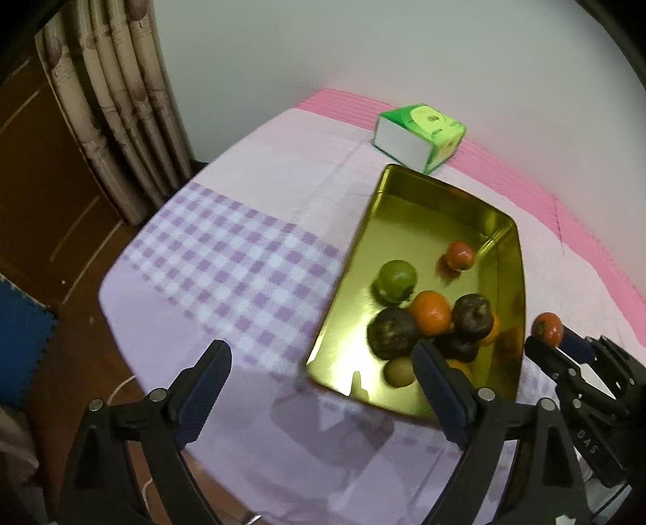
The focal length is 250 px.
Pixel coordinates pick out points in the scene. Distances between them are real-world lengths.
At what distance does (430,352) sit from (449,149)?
1.161 feet

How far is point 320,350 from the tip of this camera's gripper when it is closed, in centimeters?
7.6

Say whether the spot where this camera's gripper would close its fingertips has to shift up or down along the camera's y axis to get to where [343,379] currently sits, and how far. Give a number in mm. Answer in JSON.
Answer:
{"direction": "down", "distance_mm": 51}

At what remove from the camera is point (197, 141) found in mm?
846

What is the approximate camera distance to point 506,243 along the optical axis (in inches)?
9.39

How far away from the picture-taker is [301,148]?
1.081 ft

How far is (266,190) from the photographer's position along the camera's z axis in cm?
28.5

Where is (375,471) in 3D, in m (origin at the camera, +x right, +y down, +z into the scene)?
(0.044, 0.162, 0.155)

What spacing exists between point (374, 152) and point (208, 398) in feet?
1.193

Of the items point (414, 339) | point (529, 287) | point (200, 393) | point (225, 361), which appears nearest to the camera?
point (200, 393)

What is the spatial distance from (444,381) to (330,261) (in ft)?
0.576

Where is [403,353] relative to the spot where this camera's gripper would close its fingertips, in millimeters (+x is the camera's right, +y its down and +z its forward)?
(65, 27, 51)

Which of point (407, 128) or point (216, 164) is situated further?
point (216, 164)

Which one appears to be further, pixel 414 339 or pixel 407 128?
pixel 407 128

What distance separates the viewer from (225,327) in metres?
0.206

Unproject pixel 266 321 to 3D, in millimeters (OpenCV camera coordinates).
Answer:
(-48, 40, 210)

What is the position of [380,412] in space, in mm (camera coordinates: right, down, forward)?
(49, 114, 180)

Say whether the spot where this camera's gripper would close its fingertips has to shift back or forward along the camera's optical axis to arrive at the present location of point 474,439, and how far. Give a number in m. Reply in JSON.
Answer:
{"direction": "back", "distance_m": 0.082}

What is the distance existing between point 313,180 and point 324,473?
1.023ft

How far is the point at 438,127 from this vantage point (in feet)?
0.919

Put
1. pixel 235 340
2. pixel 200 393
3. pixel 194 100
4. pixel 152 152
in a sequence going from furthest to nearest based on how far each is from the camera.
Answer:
1. pixel 152 152
2. pixel 194 100
3. pixel 235 340
4. pixel 200 393

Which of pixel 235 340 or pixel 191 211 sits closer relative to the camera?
pixel 235 340

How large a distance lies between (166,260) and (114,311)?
8.7 centimetres

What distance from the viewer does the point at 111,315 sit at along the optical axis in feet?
0.653

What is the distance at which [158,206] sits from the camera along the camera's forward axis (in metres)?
0.893

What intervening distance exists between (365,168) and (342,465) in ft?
1.115

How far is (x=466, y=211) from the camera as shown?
25.5 centimetres
